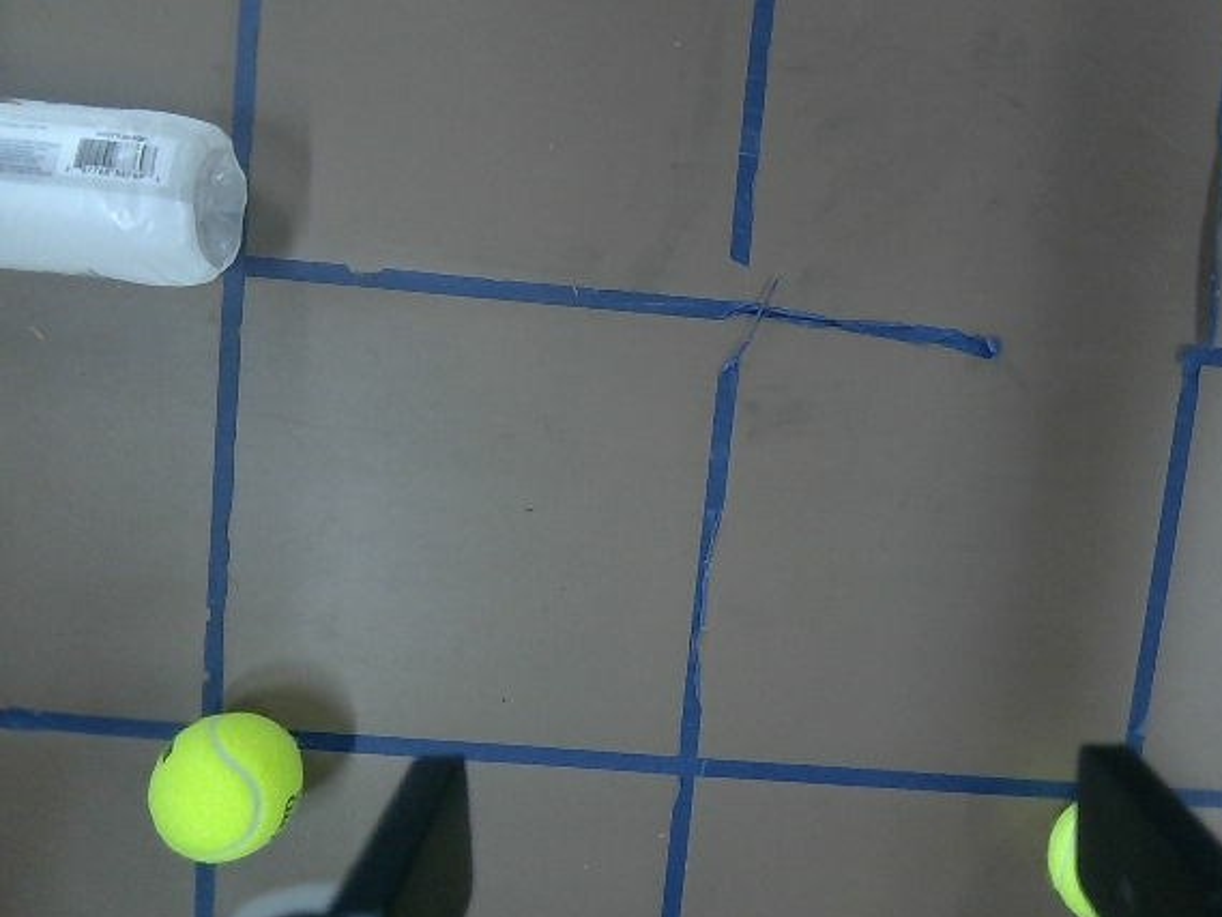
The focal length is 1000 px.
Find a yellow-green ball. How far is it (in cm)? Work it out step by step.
Pixel: (226, 780)
Edge pixels: (168, 749), (283, 825)
Span in the image = sqrt((283 - 168)**2 + (825 - 749)**2) = 138 px
True span ~ 6.3 cm
Depth = focal length * true span / span in the image = 1000 * 6.3 / 138 = 45.7 cm
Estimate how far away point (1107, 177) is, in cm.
49.7
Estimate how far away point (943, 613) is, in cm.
51.9
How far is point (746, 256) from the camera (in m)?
0.493
